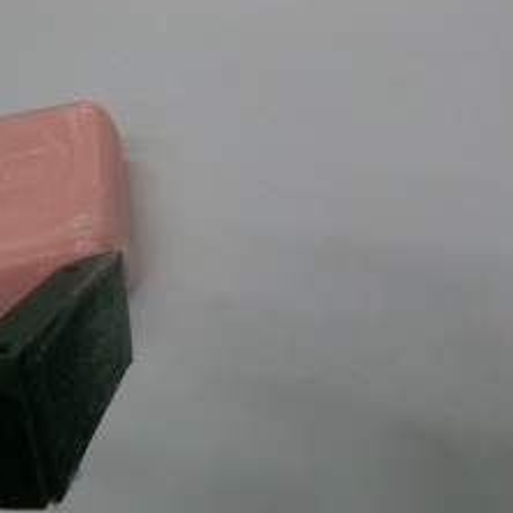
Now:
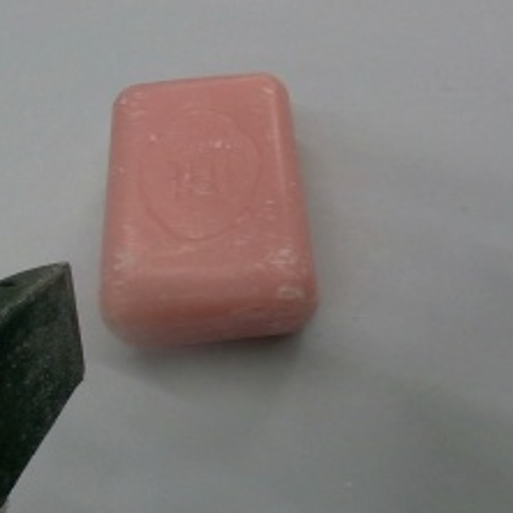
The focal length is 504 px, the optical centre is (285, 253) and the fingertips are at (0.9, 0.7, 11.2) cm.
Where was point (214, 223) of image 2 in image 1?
[25, 205]
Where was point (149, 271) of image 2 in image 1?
out of view
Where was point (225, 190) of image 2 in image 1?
[38, 181]
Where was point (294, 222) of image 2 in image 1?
[95, 196]
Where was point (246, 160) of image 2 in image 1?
[59, 159]
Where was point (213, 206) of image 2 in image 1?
[26, 194]
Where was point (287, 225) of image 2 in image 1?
[88, 198]
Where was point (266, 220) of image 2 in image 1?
[70, 197]
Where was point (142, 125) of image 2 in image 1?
out of view
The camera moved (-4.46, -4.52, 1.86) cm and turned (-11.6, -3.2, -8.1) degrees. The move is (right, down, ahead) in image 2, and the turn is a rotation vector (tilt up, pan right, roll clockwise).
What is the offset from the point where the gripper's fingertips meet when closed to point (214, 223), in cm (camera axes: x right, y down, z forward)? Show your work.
Match in image 1: (25, 205)
Lens distortion: small
With the camera's turn undone = (25, 205) rotated by (11.6, 3.2, 8.1) degrees = (65, 66)
Disparity in y = 66 - 223 = -157 px
Pixels from centre = 66 - 253 = -187 px
Depth = (focal length · move down - pixels from centre · move ahead) / disparity = (504 · (-4.52) - (-187) · 1.86) / (-157) = (-2278.08 - (-347.82)) / (-157) = -1930.26 / (-157) = 12.3 cm
Right of the camera = (x - centre x) · depth / focal length = (214 - 285) · 12.3 / 504 = -1.7 cm
Down from the camera = (y - centre y) · depth / focal length = (223 - 253) · 12.3 / 504 = -0.7 cm
From the fingertips = (right, down, depth) - fingertips = (-1.7, -0.7, 12.3) - (0.9, 0.7, 11.2) = (-2.6, -1.4, 1.1) cm
Between the fingers? maybe
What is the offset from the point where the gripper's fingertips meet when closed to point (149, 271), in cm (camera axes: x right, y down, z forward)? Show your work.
Match in image 1: out of view, so can't triangulate
Depth by eye ≈ 11.7 cm
Right of the camera = (x - centre x) · depth / focal length = (149 - 285) · 11.7 / 504 = -3.2 cm
Down from the camera = (y - centre y) · depth / focal length = (271 - 253) · 11.7 / 504 = 0.4 cm
From the fingertips = (right, down, depth) - fingertips = (-3.2, 0.4, 11.7) - (0.9, 0.7, 11.2) = (-4.1, -0.3, 0.5) cm
Between the fingers? maybe
